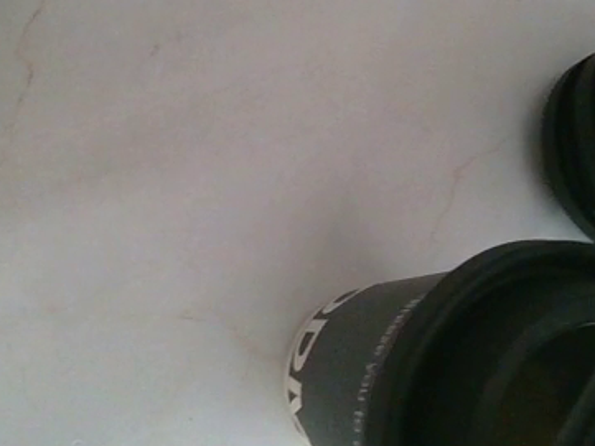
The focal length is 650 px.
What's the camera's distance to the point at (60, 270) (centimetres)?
Around 21.0cm.
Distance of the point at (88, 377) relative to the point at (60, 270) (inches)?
Best guess: 1.4in.
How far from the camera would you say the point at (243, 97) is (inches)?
Close to 9.2in.
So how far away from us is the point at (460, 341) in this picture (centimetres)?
About 13.0cm from the camera.
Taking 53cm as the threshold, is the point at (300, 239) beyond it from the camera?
no
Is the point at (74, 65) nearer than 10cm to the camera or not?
no
